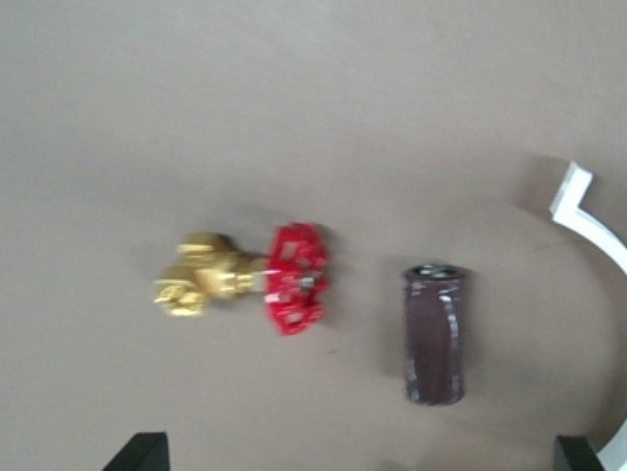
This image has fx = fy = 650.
Input: Distance of the red-wheeled brass valve at (x=212, y=268) from the lens in centimeters? Use a full sentence.
Output: In camera coordinates, the red-wheeled brass valve at (x=212, y=268) has a depth of 30.5 cm.
Input: distance from the red-wheeled brass valve at (x=212, y=268) to the dark cylindrical capacitor at (x=432, y=285) in centimeters? Use a full sentence.
Output: Between the red-wheeled brass valve at (x=212, y=268) and the dark cylindrical capacitor at (x=432, y=285), the distance is 10.3 cm.
Input: To grasp the dark cylindrical capacitor at (x=432, y=285), what opening width is needed in centimeters? Use a full sentence.
Output: The estimated width of the dark cylindrical capacitor at (x=432, y=285) is 2.6 cm.
Input: Measure the dark cylindrical capacitor at (x=432, y=285) for me, longest side. Measure in centimeters. Use a full sentence.
Output: The object referred to as the dark cylindrical capacitor at (x=432, y=285) is roughly 6.7 cm long.
